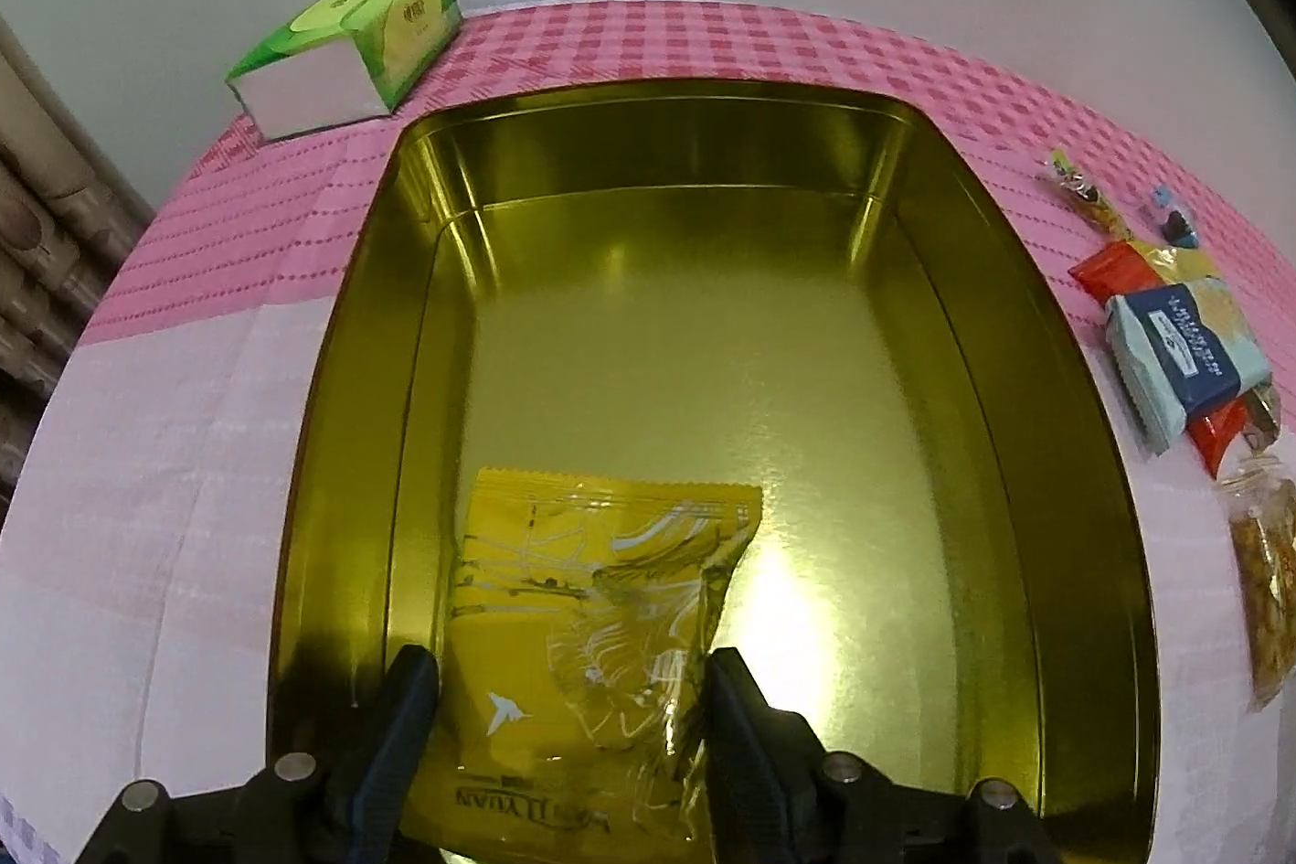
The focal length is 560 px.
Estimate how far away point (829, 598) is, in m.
0.13
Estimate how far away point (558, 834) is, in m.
0.10
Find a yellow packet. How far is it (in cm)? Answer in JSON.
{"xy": [565, 752], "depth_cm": 10.1}
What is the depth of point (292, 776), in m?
0.07
